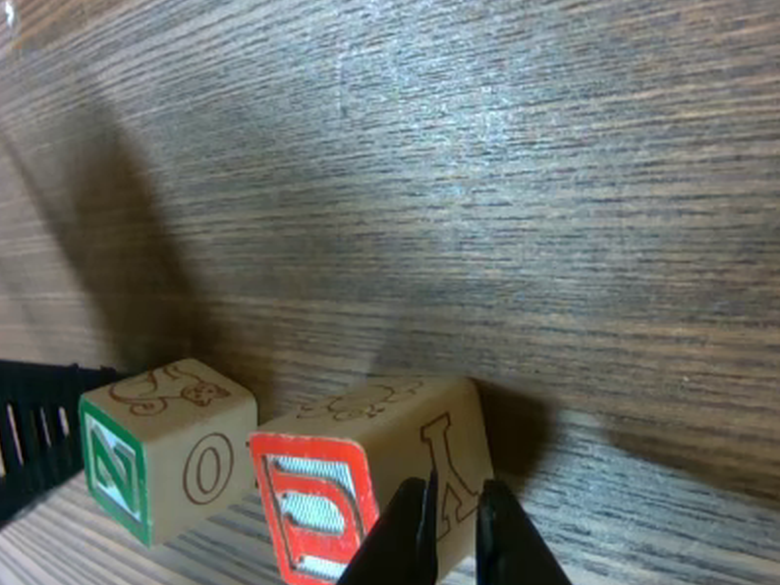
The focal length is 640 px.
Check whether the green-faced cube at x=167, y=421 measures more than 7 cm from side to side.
No.
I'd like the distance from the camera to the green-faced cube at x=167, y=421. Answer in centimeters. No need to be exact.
14 cm, roughly.
